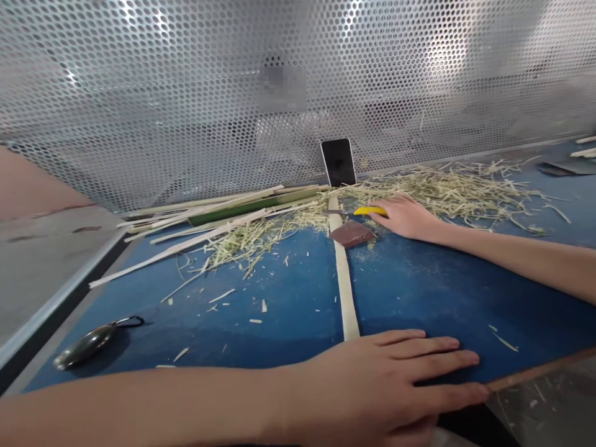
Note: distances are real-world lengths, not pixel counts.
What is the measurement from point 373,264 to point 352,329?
12.8cm

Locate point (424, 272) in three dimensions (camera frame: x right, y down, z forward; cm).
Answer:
(20.0, 10.4, 27.4)

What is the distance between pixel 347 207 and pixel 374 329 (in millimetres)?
329

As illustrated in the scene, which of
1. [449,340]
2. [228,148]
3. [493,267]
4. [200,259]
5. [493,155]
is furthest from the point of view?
[493,155]

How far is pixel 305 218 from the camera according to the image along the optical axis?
454 millimetres

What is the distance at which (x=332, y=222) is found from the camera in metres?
0.415

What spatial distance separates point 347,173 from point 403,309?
1.515 ft

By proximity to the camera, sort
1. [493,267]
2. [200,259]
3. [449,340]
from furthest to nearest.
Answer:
[200,259]
[493,267]
[449,340]

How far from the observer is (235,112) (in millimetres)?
444

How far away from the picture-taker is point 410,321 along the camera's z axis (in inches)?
8.77

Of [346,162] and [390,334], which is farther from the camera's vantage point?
[346,162]

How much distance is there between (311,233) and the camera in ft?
1.354

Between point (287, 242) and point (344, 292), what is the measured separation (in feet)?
0.582

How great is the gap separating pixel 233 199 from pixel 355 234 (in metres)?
0.395

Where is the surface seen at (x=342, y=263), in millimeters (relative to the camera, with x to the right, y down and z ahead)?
(77, 89, 313)

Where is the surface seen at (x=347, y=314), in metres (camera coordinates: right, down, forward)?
(0.067, 0.162, 0.249)

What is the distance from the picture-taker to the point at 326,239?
38.7 centimetres

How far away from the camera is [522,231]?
0.296 metres

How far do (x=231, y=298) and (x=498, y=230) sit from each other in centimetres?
50.6

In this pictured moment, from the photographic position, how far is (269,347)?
9.61 inches

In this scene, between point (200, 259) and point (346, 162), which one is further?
point (346, 162)

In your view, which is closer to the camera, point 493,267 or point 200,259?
point 493,267

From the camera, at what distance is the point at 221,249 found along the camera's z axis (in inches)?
16.51
